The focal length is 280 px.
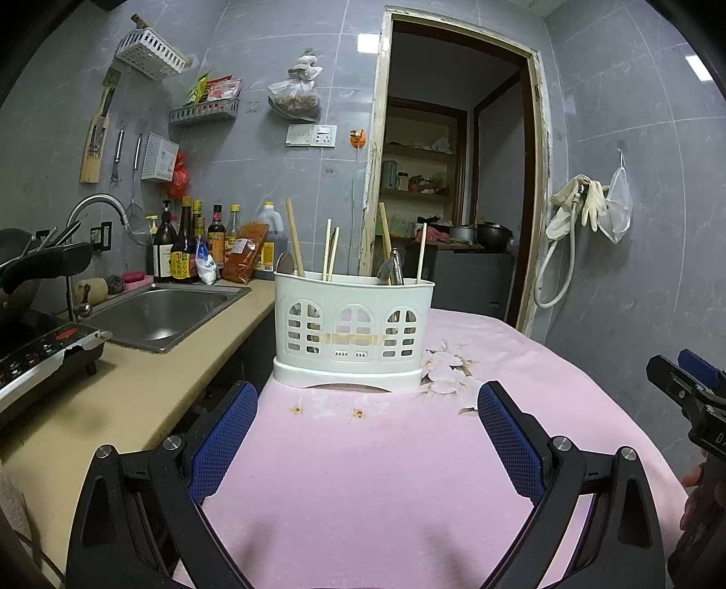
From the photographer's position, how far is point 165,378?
264 millimetres

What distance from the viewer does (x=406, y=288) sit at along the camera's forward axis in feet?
0.97

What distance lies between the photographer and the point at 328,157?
2.776 ft

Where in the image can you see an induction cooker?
(41, 358)

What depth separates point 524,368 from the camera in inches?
15.20

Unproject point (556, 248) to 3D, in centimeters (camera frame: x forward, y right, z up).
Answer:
(95.2, 80.3, 24.0)

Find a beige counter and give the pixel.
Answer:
[114,390]

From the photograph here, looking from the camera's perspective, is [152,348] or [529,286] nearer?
[152,348]

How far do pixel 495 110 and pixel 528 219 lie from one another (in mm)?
1107

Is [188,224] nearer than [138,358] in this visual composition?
No

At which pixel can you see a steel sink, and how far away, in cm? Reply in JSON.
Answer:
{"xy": [159, 313], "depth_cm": 64.9}

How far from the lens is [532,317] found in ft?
3.40

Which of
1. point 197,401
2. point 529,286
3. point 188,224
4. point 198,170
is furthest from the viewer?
point 529,286

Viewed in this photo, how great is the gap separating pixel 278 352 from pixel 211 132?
3.166ft

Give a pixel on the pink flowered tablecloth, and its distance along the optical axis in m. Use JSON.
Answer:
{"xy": [386, 471], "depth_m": 0.194}

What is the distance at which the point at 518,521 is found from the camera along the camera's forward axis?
0.434 ft

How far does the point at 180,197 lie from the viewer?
0.79 m

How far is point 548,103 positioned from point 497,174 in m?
0.78

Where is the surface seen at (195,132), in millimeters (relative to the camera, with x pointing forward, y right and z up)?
(769, -650, 668)

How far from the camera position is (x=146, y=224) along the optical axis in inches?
26.68

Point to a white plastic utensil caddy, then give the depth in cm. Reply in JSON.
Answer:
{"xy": [354, 333], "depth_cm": 29.8}

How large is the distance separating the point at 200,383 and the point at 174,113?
993 millimetres
